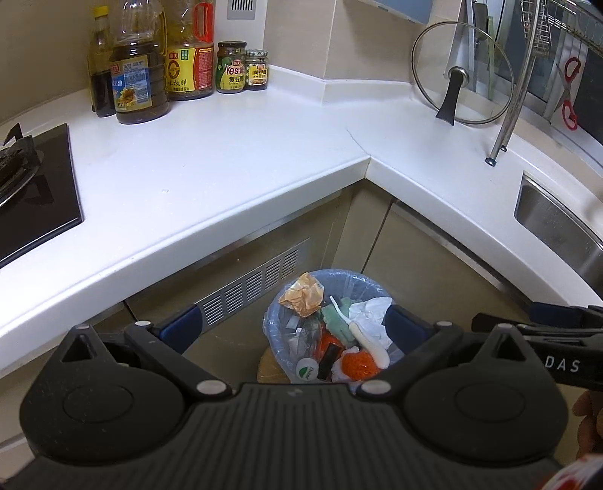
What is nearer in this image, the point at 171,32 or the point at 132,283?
the point at 132,283

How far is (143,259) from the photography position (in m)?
0.21

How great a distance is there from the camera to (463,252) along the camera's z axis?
351 millimetres

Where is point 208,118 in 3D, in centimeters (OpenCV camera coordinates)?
(-14.9, -20.4, 43.6)

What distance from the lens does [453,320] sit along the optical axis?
407 millimetres

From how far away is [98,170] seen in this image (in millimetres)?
300

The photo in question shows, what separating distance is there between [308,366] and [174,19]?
0.66 meters

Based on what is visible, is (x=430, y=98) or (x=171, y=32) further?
(x=430, y=98)

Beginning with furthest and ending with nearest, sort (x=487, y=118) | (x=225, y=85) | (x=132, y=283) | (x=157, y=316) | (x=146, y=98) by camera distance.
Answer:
(x=487, y=118) > (x=225, y=85) > (x=146, y=98) > (x=157, y=316) > (x=132, y=283)

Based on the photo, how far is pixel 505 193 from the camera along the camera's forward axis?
15.81 inches

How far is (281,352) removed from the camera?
1.323 ft

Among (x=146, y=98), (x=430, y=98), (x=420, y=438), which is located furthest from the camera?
(x=430, y=98)

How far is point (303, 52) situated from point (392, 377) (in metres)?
0.64

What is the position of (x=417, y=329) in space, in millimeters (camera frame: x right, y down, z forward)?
(50, 37, 104)

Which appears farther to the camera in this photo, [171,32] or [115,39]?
[171,32]

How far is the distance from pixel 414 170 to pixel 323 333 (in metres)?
0.30

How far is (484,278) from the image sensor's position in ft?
1.11

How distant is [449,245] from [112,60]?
2.018 ft

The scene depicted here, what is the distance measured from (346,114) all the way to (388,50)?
0.29 metres

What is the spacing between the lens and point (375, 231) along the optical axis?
1.548 ft

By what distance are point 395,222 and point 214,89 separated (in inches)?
19.75

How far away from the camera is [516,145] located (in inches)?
24.04

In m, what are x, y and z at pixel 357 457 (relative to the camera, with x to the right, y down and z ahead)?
(0.011, 0.040, 0.039)
